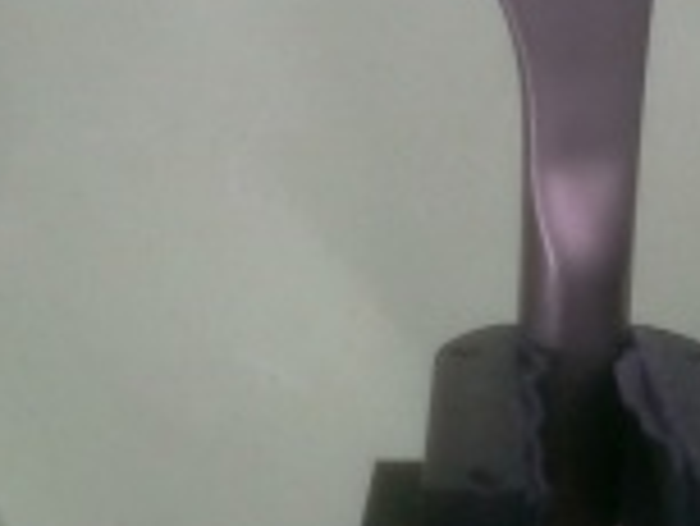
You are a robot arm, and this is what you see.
(1) Which sits in front relative to the camera, the handle at (569, 409) or the surface at (112, 487)?
Solution: the handle at (569, 409)
(2) What's the length of the vector from the handle at (569, 409) to the surface at (112, 487), in mm? A rough figure will do.
Solution: about 118 mm
(3) Quick one: depth of the surface at (20, 11), in mm? A rough figure will do.
Solution: about 221 mm
